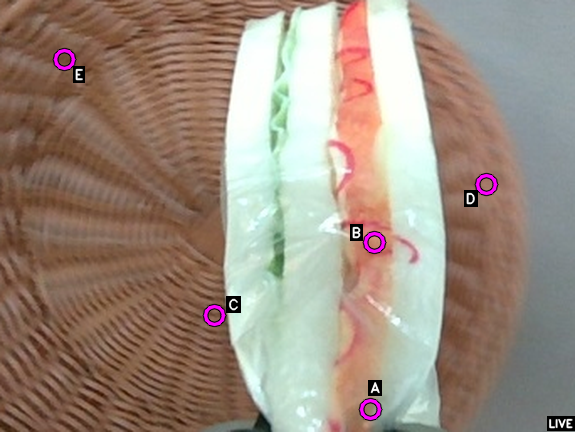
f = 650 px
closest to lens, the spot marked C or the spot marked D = spot marked D
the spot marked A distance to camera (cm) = 13.1
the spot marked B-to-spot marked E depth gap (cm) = 19.5
